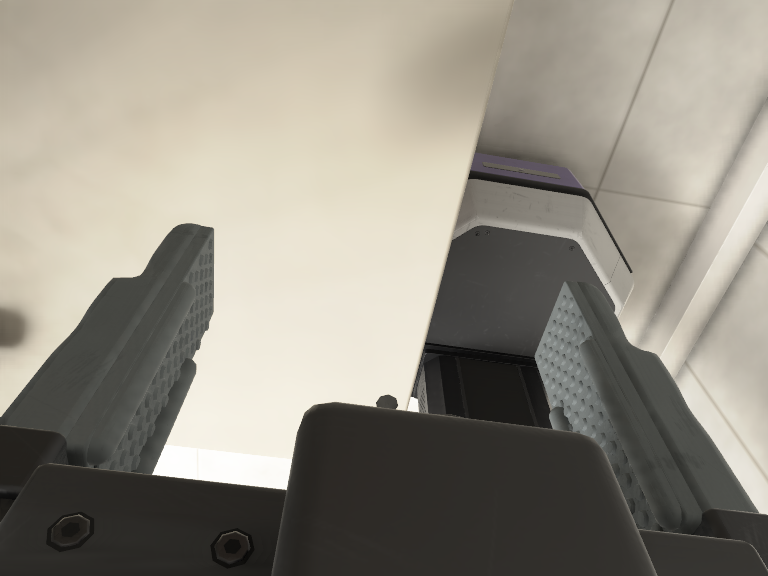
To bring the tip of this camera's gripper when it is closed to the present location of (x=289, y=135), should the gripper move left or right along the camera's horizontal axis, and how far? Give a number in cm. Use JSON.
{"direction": "left", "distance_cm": 3.5}

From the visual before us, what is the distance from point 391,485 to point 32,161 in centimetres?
21.7

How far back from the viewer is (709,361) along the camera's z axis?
3.846 ft

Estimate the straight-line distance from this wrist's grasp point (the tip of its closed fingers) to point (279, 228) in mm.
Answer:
81

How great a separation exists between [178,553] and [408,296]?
183 millimetres

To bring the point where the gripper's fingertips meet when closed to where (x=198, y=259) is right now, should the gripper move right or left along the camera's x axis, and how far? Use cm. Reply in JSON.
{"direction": "left", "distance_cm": 4.5}

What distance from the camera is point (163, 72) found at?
191 millimetres

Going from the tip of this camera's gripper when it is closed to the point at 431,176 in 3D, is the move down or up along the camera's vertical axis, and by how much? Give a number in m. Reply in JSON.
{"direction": "up", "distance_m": 0.044}

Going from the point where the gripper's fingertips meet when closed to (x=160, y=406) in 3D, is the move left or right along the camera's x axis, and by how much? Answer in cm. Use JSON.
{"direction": "left", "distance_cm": 4.7}

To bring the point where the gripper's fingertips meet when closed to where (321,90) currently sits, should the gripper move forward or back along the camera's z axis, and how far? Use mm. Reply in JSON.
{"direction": "forward", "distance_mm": 36}

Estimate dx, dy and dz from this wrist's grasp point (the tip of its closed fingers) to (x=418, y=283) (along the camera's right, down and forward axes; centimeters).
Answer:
(1.4, -0.4, 7.8)

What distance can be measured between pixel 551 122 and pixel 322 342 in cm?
93.7

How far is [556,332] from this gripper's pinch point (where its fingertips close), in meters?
0.048

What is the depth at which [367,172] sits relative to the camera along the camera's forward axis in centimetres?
21.0

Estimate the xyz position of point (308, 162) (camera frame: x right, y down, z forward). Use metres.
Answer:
(-0.028, -0.047, 0.208)

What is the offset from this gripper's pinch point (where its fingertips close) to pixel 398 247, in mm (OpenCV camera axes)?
(5, -19, 69)

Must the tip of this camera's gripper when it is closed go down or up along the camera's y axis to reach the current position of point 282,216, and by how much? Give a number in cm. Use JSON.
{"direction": "up", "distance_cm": 3.0}

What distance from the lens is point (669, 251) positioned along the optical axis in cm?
120.4

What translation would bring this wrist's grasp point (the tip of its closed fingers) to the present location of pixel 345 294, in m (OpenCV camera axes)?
(-0.017, 0.000, 0.081)

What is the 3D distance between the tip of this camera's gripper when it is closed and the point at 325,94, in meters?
0.081
